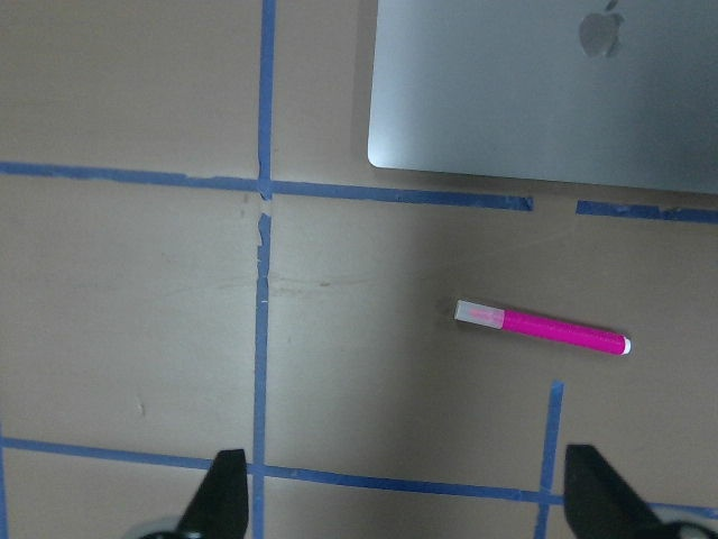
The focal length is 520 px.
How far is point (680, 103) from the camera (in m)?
0.363
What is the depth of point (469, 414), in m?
0.425
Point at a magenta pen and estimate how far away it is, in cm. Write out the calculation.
Pixel: (499, 319)
Endpoints: (457, 309), (630, 346)
Size in the image = sqrt((630 - 457)^2 + (346 - 309)^2) = 177 px
Actual size ≈ 13.3 cm
Depth = focal length * actual size / size in the image = 520 * 13.3 / 177 = 39.1 cm
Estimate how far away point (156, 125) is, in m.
0.407
